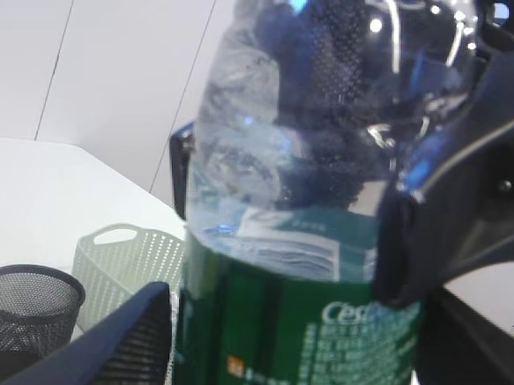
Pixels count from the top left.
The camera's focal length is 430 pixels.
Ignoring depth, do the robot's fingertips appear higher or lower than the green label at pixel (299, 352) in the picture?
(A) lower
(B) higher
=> B
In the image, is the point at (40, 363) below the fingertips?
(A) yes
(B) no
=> A
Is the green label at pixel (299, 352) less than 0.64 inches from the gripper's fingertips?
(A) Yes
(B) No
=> B
